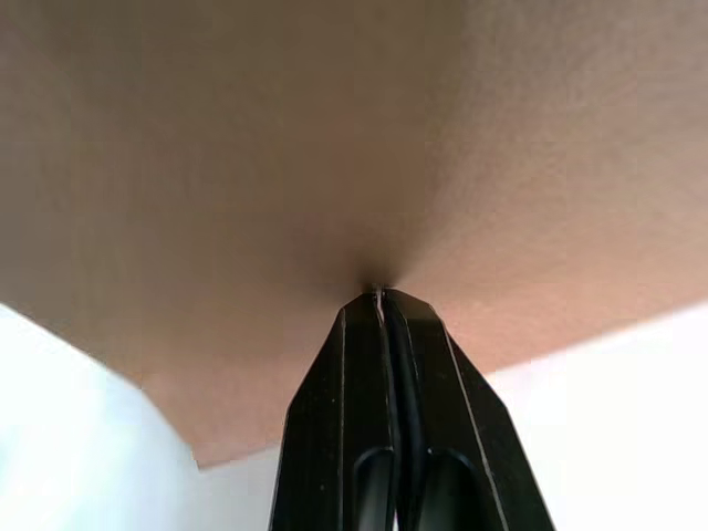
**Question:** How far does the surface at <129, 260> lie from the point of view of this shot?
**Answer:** approximately 7.8cm

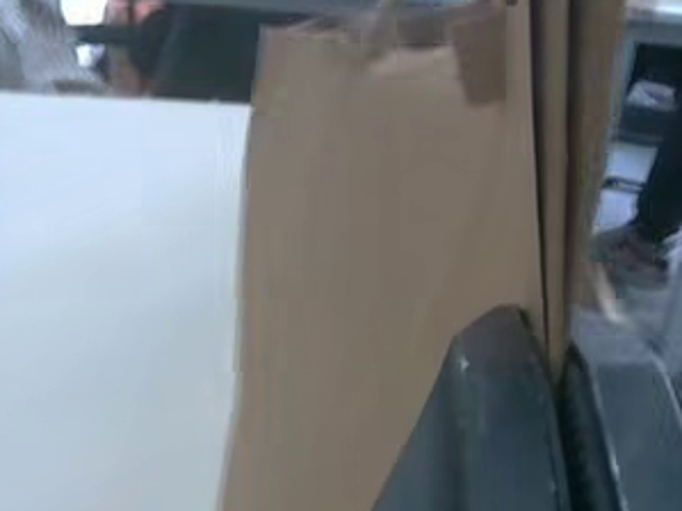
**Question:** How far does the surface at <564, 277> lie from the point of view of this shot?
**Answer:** approximately 7.8cm

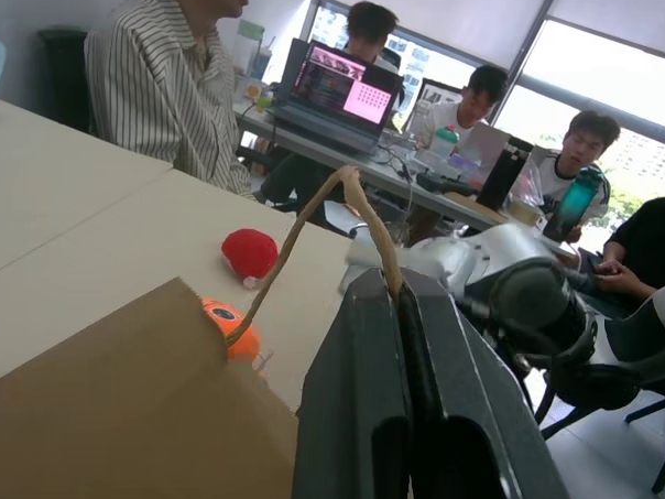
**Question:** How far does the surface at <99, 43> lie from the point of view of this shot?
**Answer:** approximately 90.6cm

